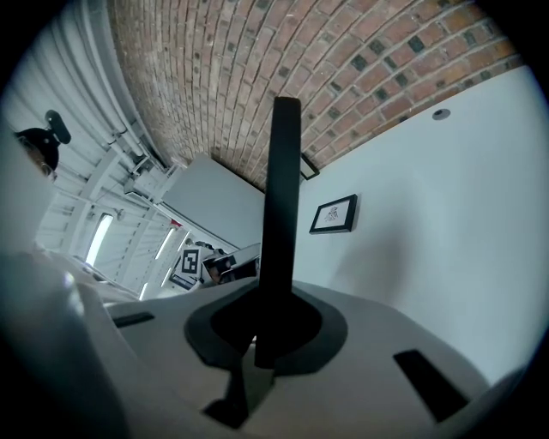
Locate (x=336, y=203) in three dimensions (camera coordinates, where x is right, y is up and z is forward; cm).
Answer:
(20.0, 4.0, 38.3)

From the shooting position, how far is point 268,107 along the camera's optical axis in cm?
47.8

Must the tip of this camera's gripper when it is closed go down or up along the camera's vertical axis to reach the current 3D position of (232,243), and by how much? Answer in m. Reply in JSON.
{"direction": "down", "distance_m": 0.145}

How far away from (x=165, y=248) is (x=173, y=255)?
47.2 cm

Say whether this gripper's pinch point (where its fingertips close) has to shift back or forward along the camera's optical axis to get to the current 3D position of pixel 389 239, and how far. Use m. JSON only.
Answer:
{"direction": "forward", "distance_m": 0.088}

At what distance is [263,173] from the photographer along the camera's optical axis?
95.5 cm

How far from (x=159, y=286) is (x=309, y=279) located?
636.7cm

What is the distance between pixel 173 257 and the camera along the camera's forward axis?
4.325 meters

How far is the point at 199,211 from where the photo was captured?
2.842ft

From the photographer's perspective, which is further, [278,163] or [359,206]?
[359,206]

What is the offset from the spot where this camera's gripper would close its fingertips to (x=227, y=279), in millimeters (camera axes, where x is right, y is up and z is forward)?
(-93, -87, 153)

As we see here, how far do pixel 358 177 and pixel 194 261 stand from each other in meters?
0.509

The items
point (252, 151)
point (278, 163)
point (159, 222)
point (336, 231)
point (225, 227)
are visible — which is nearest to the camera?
point (278, 163)

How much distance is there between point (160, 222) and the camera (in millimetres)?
3482

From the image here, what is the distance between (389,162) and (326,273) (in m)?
0.346

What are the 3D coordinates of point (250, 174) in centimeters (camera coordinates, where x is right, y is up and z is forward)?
(-18.7, 35.3, 105.2)

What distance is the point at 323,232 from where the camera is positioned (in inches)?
14.78

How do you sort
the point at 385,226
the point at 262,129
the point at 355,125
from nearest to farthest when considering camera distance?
1. the point at 385,226
2. the point at 355,125
3. the point at 262,129

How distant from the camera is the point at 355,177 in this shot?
0.378 m

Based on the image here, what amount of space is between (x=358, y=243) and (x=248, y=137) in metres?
0.765

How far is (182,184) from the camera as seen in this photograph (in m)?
0.839

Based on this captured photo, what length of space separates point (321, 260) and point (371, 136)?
0.498 meters

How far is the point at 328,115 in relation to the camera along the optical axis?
0.404m

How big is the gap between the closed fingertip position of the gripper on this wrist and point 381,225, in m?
0.264

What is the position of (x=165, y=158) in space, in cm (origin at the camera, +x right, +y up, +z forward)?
(-177.0, 95.6, 165.6)

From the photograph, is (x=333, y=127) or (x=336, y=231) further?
(x=333, y=127)

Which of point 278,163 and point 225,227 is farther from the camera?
point 225,227
